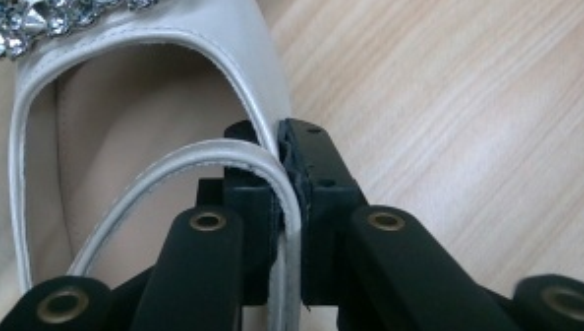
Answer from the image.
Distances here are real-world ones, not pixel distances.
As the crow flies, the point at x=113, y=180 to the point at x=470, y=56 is 145 mm.
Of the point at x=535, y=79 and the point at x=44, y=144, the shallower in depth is the point at x=44, y=144.
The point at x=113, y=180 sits 150 mm from the camera.
